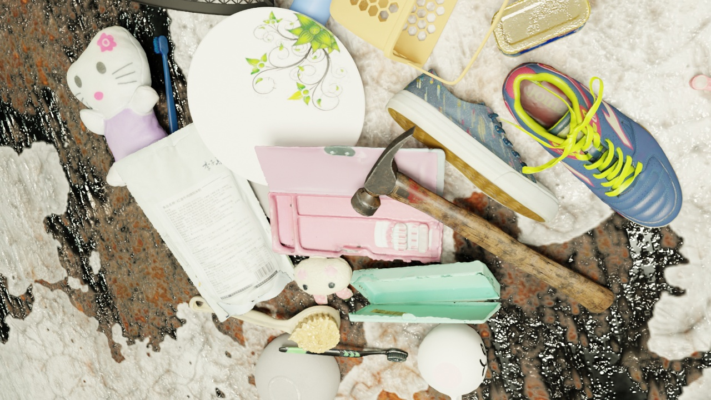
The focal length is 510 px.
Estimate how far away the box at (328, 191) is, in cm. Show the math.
Edge pixels: (261, 170), (444, 175)
Physical span parallel to the image plane ≈ 23.5 cm
Span in pixels = √((444 - 261)² + (175 - 170)²) = 183 px
Depth = focal length · physical span / span in pixels = 510 · 23.5 / 183 = 65.5 cm
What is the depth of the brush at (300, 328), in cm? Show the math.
Edge pixels: (189, 306), (340, 318)
Physical span parallel to the image plane ≈ 23.0 cm
Span in pixels = √((340 - 189)² + (318 - 306)²) = 151 px
Depth = focal length · physical span / span in pixels = 510 · 23.0 / 151 = 77.7 cm
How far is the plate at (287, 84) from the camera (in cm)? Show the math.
Edge pixels: (186, 95), (364, 95)
Physical span parallel to the image plane ≈ 22.9 cm
Span in pixels = 364 - 186 = 178 px
Depth = focal length · physical span / span in pixels = 510 · 22.9 / 178 = 65.6 cm
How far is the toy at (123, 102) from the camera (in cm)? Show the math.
Edge pixels: (96, 33), (140, 149)
Physical span parallel to the image plane ≈ 18.0 cm
Span in pixels = √((140 - 96)² + (149 - 33)²) = 124 px
Depth = focal length · physical span / span in pixels = 510 · 18.0 / 124 = 74.0 cm
